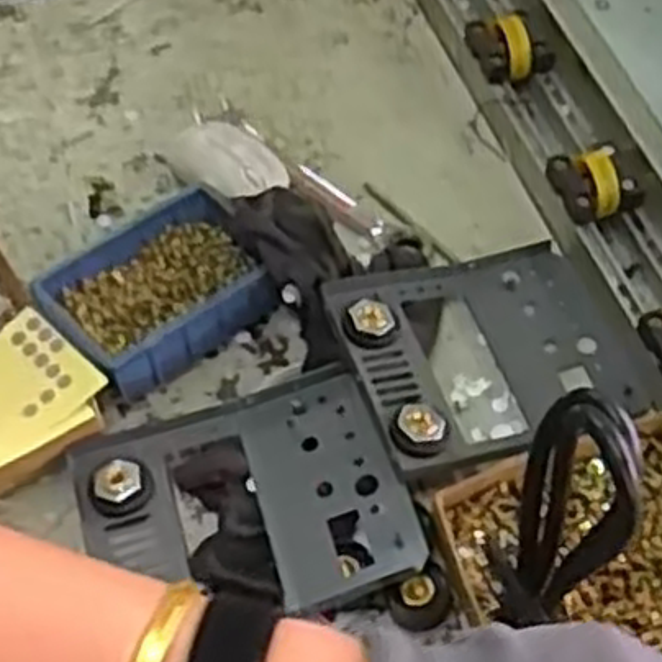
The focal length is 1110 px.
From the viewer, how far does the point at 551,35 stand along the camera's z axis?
33.68 inches

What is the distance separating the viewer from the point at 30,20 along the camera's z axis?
946mm

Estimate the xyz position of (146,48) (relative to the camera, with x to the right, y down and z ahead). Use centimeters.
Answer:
(-14.4, -22.4, 93.0)

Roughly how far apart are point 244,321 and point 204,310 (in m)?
0.046

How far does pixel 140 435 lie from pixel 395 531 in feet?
0.571

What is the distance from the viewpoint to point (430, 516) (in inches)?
26.02

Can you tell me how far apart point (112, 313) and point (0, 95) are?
24.7 centimetres

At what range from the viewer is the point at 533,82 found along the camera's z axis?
84.5 centimetres

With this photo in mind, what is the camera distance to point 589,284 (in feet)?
2.556

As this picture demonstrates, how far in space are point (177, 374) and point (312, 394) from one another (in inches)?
3.93

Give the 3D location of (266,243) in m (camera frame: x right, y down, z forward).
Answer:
(-0.040, -0.056, 0.734)

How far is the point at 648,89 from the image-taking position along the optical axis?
2.623ft

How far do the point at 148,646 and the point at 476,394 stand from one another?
452 mm

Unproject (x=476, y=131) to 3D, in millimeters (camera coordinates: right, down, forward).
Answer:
(113, -154, 864)

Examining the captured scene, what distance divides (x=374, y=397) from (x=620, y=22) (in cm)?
35.9

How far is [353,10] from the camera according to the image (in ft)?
3.103

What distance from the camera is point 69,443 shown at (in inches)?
27.06

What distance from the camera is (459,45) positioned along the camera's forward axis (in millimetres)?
893
